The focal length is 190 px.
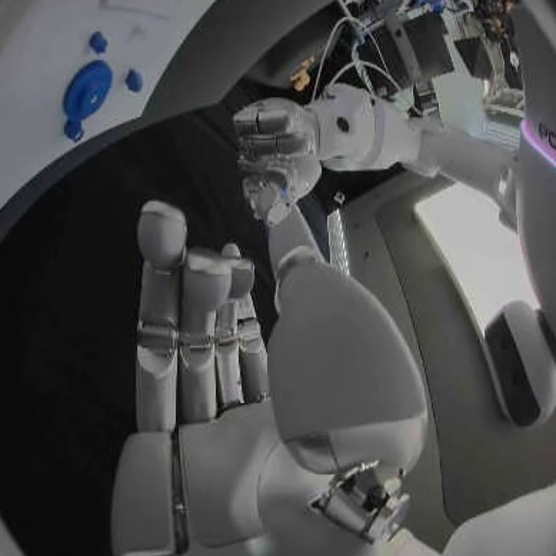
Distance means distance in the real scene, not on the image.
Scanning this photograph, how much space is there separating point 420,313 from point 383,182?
1.80 m

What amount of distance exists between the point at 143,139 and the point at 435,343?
2.06 m

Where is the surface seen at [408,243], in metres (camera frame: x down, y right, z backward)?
(-0.296, 1.346, -1.715)

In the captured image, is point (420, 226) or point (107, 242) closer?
point (107, 242)

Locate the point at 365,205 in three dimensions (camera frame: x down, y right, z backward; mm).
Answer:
(-836, 1232, -2493)

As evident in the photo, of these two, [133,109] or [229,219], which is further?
[229,219]

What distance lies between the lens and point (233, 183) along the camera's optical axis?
45.40 inches

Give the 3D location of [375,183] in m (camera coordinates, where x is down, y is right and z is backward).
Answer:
(-1.142, 1.449, -2.540)

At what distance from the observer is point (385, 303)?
1.63 meters

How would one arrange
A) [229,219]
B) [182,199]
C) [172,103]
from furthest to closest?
[229,219] → [182,199] → [172,103]

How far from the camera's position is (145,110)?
0.828 ft

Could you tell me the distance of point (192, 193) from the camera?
842 millimetres

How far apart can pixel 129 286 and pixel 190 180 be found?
532 mm

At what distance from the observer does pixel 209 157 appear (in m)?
1.00

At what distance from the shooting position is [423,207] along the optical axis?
1.69m

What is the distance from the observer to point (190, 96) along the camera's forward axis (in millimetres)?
366

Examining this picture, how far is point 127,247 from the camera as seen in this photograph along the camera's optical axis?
0.53m

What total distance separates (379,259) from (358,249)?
1.169 feet

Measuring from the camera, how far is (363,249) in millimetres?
2158

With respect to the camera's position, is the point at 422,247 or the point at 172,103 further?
the point at 422,247

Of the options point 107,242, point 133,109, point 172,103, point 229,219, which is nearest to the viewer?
point 133,109

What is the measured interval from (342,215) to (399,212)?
0.95 m

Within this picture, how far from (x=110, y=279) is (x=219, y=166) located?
0.83m
